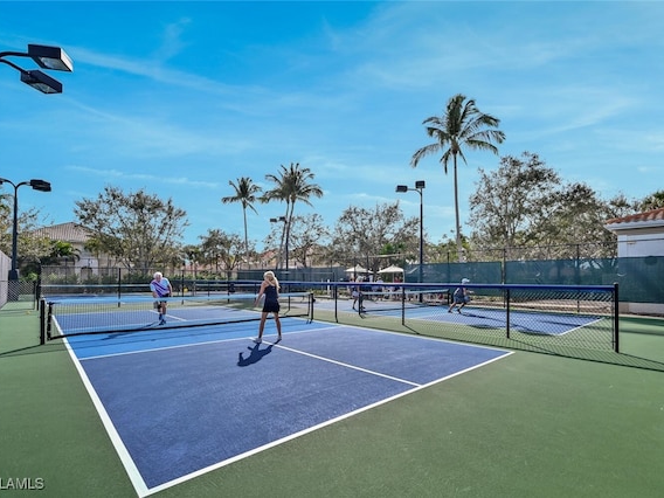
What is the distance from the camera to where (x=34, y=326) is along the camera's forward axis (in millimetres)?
12378

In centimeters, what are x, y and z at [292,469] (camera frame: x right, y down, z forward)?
(-33, 188, 343)

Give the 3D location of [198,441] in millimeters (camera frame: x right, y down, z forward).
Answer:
(-1320, 1900, 3992)

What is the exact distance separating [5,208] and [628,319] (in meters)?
40.1

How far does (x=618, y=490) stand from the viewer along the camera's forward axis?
307cm

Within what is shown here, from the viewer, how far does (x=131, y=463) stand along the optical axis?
354cm

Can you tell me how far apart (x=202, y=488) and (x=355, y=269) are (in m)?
24.4

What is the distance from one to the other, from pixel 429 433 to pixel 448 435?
19cm

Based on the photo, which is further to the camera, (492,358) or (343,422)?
(492,358)

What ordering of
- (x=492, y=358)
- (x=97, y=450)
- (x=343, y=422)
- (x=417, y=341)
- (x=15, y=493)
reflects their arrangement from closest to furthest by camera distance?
(x=15, y=493) → (x=97, y=450) → (x=343, y=422) → (x=492, y=358) → (x=417, y=341)

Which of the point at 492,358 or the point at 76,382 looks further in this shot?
the point at 492,358

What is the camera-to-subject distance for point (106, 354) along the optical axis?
828 cm

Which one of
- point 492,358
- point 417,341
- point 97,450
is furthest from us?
point 417,341

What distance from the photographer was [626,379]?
20.7ft

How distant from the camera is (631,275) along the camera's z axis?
15.8 m

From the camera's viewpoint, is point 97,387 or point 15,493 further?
point 97,387

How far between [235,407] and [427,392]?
2592mm

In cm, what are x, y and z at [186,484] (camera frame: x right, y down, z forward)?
(-115, 186, 319)

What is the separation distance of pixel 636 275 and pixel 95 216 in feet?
129

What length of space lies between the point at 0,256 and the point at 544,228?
33.2 m

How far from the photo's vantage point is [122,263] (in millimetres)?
39434

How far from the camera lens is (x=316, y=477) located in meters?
3.29

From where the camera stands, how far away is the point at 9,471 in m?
3.40
